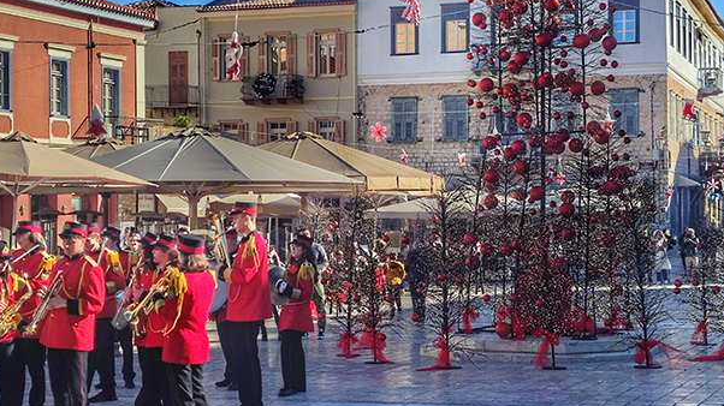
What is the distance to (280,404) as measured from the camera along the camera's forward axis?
11.5 metres

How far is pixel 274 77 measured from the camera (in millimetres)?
46410

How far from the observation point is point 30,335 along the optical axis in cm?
1001

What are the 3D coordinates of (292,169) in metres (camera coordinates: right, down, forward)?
(-0.92, -0.44, 17.31)

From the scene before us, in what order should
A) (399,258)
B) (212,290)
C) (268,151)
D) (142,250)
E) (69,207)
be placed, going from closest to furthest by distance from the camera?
(212,290), (142,250), (268,151), (399,258), (69,207)

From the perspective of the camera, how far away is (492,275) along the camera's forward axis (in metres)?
16.6

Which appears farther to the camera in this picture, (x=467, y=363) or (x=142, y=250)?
(x=467, y=363)

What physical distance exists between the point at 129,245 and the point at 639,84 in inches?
1226

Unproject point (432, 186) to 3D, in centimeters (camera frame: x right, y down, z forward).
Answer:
(114, -26, 2099)

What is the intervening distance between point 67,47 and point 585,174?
25.5 meters

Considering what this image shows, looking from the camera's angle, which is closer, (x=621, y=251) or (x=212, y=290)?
(x=212, y=290)

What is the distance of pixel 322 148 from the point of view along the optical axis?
70.5ft

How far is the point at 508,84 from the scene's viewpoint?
1374 centimetres

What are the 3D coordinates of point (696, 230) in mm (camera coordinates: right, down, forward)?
(9608, 774, 37171)

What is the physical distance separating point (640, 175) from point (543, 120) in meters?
25.8

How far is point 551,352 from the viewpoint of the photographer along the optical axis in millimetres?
13960

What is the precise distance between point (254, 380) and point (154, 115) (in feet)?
126

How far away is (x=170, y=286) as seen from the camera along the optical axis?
8.96m

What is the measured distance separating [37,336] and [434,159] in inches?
1378

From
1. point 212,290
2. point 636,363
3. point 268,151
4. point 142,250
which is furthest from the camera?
point 268,151

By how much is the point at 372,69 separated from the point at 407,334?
28.0 meters

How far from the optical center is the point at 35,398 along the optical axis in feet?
34.8

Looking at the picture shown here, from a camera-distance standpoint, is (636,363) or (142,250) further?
(636,363)
